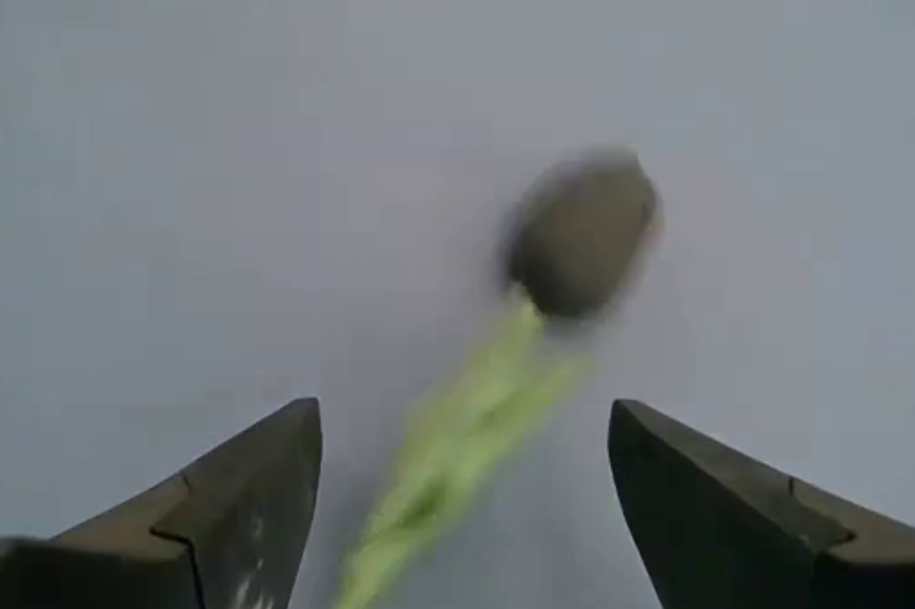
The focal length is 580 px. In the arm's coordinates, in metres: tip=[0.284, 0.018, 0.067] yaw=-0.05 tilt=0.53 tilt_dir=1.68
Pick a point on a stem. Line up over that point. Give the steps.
Stem: pixel (434, 485)
Spot straight below the gripper: (470, 425)
Error right in the picture ≈ -0.010 m
Error up in the picture ≈ -0.016 m
Picture right, in the arm's axes = (cos(yaw), sin(yaw)) = (cos(-0.05), sin(-0.05)) = (0.999, -0.050)
Picture up, in the arm's axes = (-sin(yaw), cos(yaw)) = (0.050, 0.999)
Move = error right × picture right + error up × picture up = -0.010 × (0.999, -0.050) + (-0.016) × (0.050, 0.999) = (-0.011, -0.015) m
Goal = tip + move = (0.284, 0.018) + (-0.011, -0.015) = (0.273, 0.003) m
Distance to move = √((-0.011)² + (-0.015)²) = 0.019 m
Lined up already (within 0.02 m)? 0.019 < 0.02, so yes
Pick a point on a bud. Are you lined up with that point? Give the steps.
Bud: pixel (582, 231)
Spot straight below the gripper: (470, 425)
Error right in the picture ≈ 0.031 m
Error up in the picture ≈ 0.055 m
Picture right, in the arm's axes = (cos(yaw), sin(yaw)) = (cos(-0.05), sin(-0.05)) = (0.999, -0.050)
Picture up, in the arm's axes = (-sin(yaw), cos(yaw)) = (0.050, 0.999)
Move = error right × picture right + error up × picture up = 0.031 × (0.999, -0.050) + 0.055 × (0.050, 0.999) = (0.034, 0.053) m
Goal = tip + move = (0.284, 0.018) + (0.034, 0.053) = (0.318, 0.071) m
Distance to move = √(0.034² + 0.053²) = 0.063 m
Lined up (within 0.02 m)? 0.063 ≥ 0.02, so no
